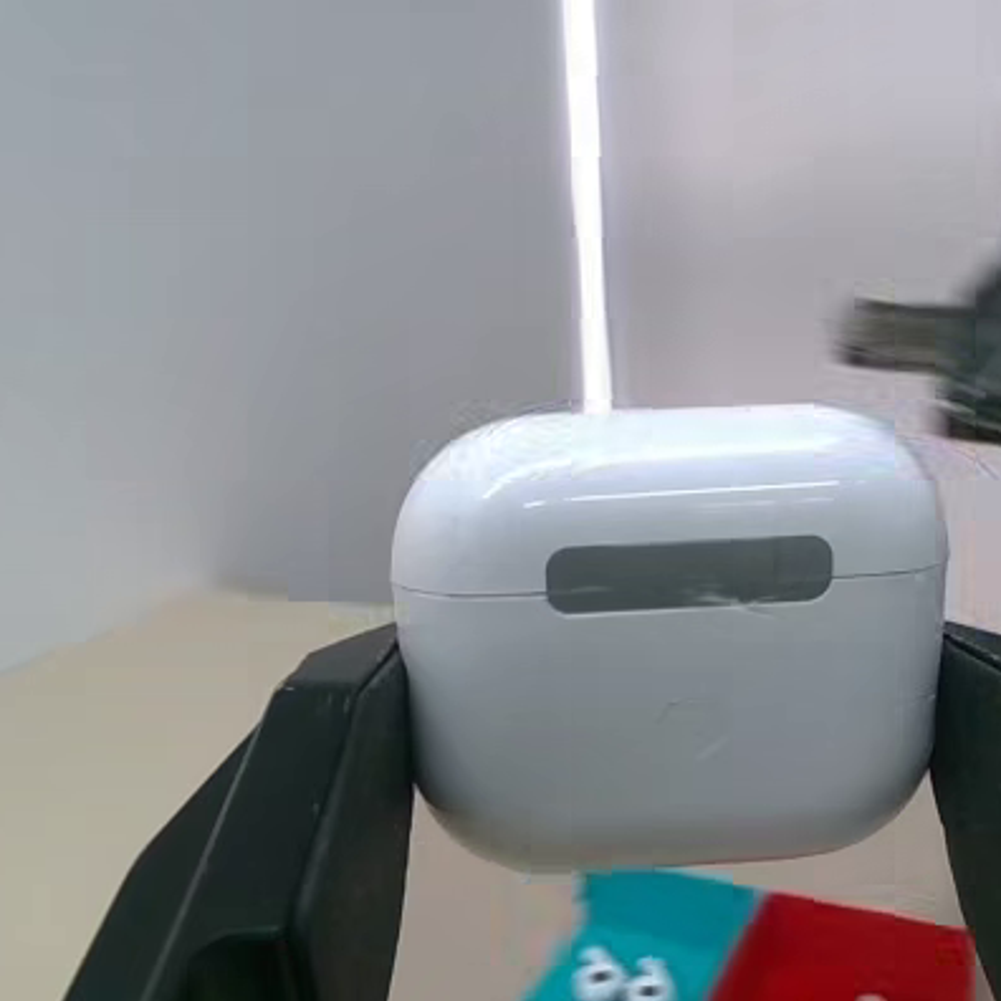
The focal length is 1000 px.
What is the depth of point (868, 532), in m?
0.09
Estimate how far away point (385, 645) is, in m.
0.10
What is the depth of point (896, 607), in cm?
8.6
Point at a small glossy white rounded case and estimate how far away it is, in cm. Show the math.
Position in the image: (668, 612)
Endpoints: (403, 647), (938, 624)
Span in pixels = √((938 − 403)² + (647 − 624)²) = 535 px
Real span ≈ 4.8 cm
Depth = focal length × real span / span in pixels = 1000 × 4.8 / 535 = 9.0 cm
